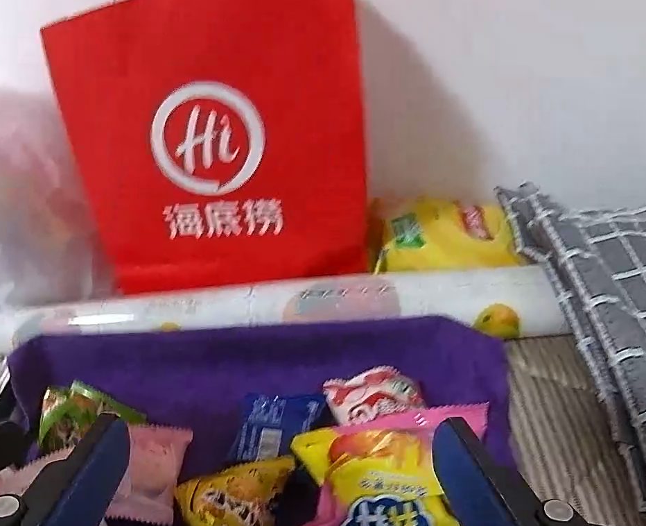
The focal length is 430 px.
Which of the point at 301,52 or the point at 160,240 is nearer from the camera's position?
the point at 301,52

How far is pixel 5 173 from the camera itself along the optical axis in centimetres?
29.0

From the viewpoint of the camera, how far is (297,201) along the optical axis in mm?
313

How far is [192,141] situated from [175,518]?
24.8cm

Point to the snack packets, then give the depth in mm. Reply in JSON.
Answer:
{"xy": [383, 499], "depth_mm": 152}

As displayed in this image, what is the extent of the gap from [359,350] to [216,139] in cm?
17.9

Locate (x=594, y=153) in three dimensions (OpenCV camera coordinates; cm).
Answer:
(30.7, -12.9, 40.2)

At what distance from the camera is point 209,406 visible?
27.0cm

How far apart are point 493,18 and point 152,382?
1.412 feet

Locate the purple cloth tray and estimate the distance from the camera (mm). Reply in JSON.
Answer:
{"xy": [260, 350], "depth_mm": 294}

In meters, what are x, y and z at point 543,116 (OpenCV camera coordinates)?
(0.229, -0.155, 0.383)

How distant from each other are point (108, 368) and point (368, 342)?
0.646ft

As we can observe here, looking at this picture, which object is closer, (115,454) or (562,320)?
(115,454)

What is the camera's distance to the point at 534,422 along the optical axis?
0.251 metres

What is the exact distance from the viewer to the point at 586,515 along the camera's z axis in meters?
0.185

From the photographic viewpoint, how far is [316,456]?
0.631 feet

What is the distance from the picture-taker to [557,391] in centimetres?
27.1

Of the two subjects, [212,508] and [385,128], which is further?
[385,128]

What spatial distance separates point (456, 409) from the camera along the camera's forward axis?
0.209 m

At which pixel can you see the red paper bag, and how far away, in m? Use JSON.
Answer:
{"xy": [218, 125], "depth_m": 0.283}
